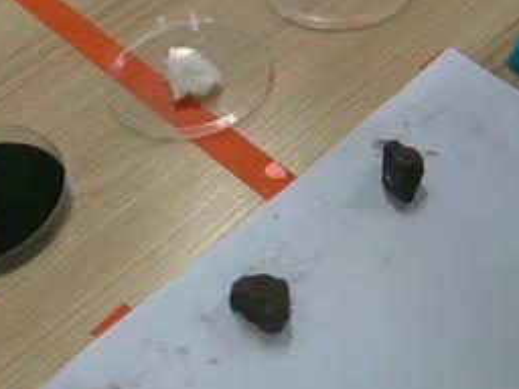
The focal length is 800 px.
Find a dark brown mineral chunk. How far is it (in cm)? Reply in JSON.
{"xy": [258, 296], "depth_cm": 32.9}
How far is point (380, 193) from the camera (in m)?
0.375
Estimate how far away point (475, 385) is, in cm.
31.3
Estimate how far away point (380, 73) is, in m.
0.423
